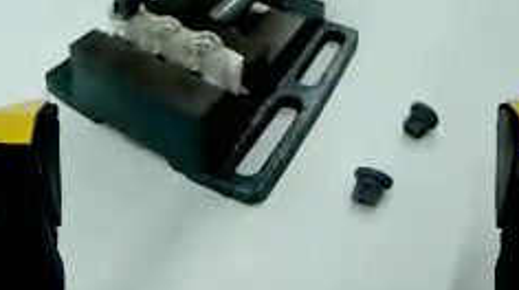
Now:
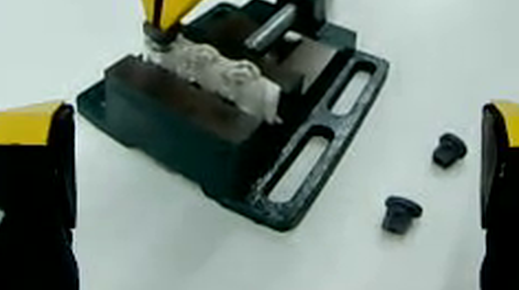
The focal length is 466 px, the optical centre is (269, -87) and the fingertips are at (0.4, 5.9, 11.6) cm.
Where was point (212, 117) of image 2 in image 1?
[176, 89]
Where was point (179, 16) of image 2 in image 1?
out of view
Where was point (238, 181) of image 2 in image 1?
[205, 154]
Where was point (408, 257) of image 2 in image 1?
[380, 230]
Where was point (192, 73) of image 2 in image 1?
[155, 45]
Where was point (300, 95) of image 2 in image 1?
[265, 65]
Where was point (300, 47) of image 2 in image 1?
[267, 18]
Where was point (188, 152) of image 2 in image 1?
[153, 125]
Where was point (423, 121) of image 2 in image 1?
[393, 91]
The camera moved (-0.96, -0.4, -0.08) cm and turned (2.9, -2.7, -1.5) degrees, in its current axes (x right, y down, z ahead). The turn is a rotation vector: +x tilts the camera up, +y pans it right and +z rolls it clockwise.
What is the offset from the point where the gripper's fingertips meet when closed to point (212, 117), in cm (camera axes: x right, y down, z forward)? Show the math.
Same point in image 1: (176, 89)
Lens distortion: too large to triangulate
Depth ~ 19.0 cm
Right of the camera ~ -2.5 cm
Down from the camera ~ 9.0 cm
From the fingertips = (right, down, depth) - fingertips = (-2.5, 9.0, 19.0) - (0.4, 5.9, 11.6) = (-2.9, 3.1, 7.4) cm
Would closing now pinch that exact spot? no
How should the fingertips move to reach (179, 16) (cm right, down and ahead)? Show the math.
Same point in image 1: out of view, so can't triangulate
Depth ~ 21.0 cm
Right of the camera ~ -4.2 cm
Down from the camera ~ 4.8 cm
From the fingertips = (right, down, depth) - fingertips = (-4.2, 4.8, 21.0) - (0.4, 5.9, 11.6) = (-4.6, -1.1, 9.4) cm
Would closing now pinch that exact spot? no
